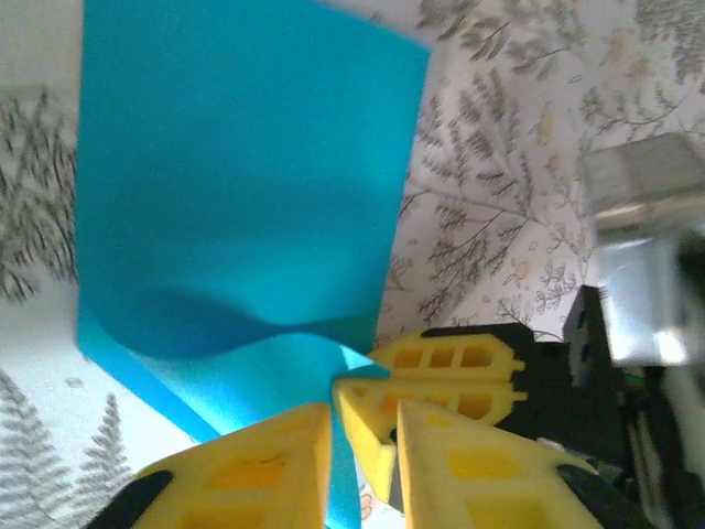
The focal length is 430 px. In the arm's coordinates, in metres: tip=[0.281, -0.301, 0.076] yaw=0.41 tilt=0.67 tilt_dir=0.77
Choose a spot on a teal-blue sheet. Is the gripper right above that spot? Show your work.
Teal-blue sheet: at (246, 132)
Where the gripper would land: (263, 345)
Error right in the image ≈ 0.000 m
Error up in the image ≈ 0.064 m
Image right, in the arm's axes = (cos(yaw), sin(yaw)) = (cos(0.41), sin(0.41)) = (0.917, 0.399)
Image up, in the arm's axes = (-sin(yaw), cos(yaw)) = (-0.399, 0.917)
Move = error right × image right + error up × image up = 0.000 × (0.917, 0.399) + 0.064 × (-0.399, 0.917) = (-0.026, 0.059) m
Goal = tip + move = (0.281, -0.301) + (-0.026, 0.059) = (0.255, -0.242) m
Distance to move = √((-0.026)² + 0.059²) = 0.064 m
Lined up (within 0.02 m)? 0.064 ≥ 0.02, so no
